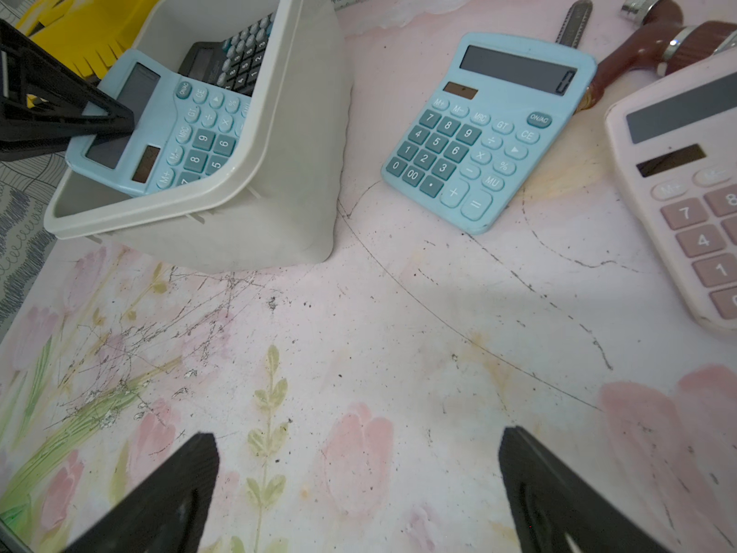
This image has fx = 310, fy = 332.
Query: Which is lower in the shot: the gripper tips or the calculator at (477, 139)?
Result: the gripper tips
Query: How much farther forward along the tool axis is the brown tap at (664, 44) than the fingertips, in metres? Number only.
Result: 0.205
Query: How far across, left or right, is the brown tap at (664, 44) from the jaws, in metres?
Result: right 0.221
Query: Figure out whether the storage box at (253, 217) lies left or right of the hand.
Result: left
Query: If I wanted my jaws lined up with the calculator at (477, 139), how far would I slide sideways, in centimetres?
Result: right 10.1
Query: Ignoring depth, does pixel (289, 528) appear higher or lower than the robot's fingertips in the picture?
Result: lower
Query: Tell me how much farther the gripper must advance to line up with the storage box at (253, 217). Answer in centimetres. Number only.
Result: 13.9
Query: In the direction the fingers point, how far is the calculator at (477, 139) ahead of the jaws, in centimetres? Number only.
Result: 21.8
